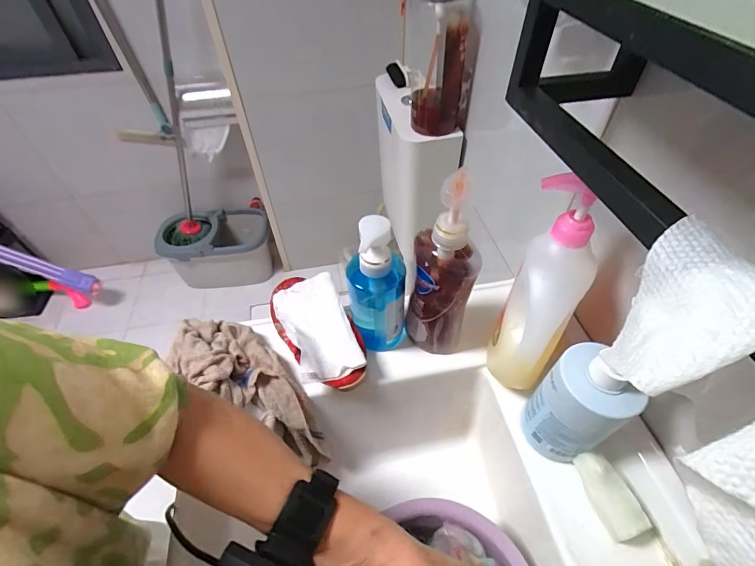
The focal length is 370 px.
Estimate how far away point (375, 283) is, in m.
0.41
